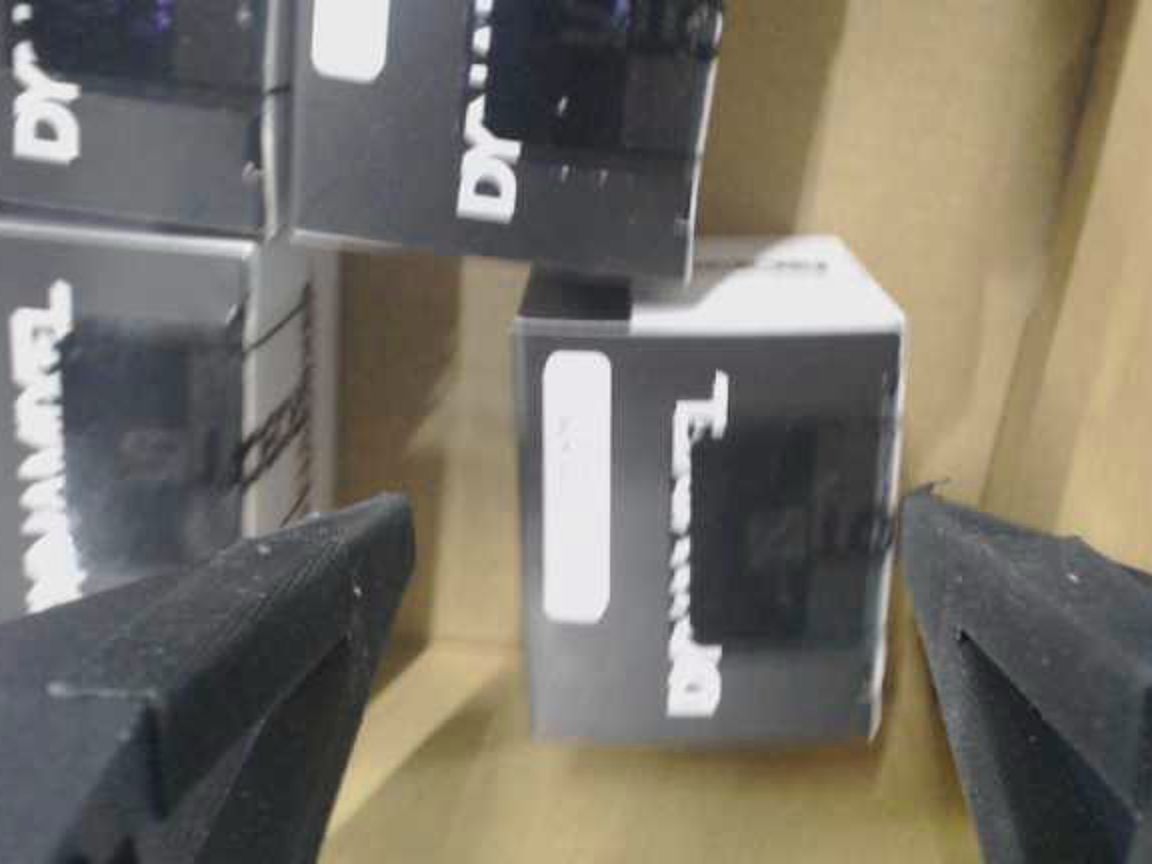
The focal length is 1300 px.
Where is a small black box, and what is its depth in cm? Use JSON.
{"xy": [711, 503], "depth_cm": 16.2}
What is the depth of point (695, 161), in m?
0.148
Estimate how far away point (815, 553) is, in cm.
16.5
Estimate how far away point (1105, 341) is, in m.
0.178
